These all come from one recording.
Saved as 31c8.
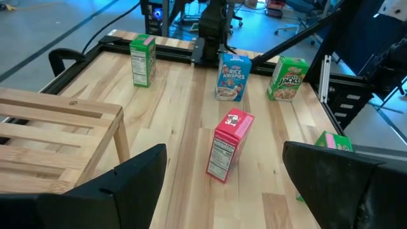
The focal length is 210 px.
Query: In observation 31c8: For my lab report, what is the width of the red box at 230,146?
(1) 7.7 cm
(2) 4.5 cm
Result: 2
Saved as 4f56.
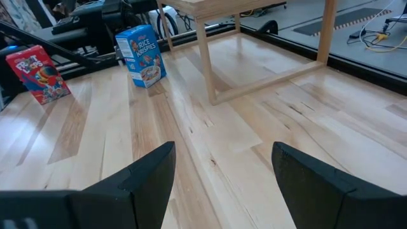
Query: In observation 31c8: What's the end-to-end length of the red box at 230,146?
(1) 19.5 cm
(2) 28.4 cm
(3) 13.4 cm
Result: 3
